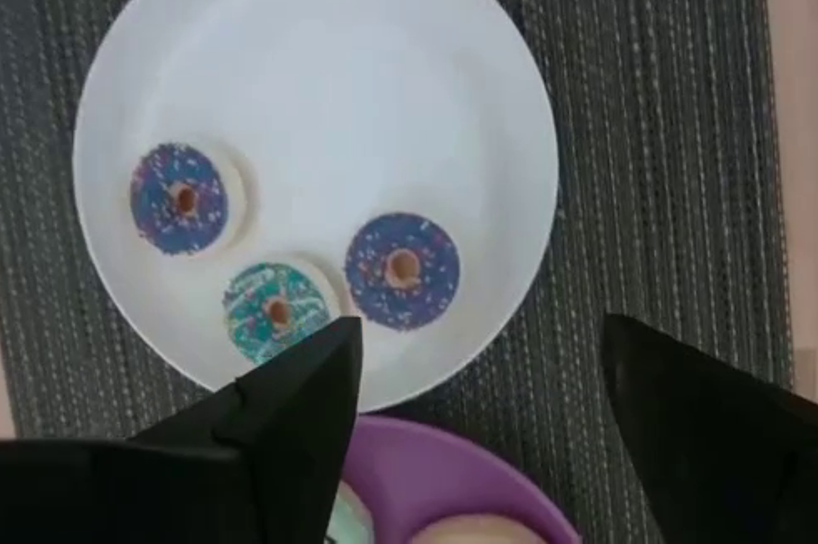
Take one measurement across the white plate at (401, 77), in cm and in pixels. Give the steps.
Real size ≈ 19.7 cm
Edge pixels: (74, 178), (558, 178)
Size in pixels = 558 - 74 = 484 px
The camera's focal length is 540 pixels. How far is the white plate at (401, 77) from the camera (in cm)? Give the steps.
Distance = focal length · real size / size in pixels = 540 · 19.7 / 484 = 22.0 cm
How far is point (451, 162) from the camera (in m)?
0.23
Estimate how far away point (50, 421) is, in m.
0.26
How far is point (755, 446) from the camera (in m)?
0.06
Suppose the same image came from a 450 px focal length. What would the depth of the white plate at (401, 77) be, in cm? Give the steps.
Distance = focal length · real size / size in pixels = 450 · 19.7 / 484 = 18.3 cm
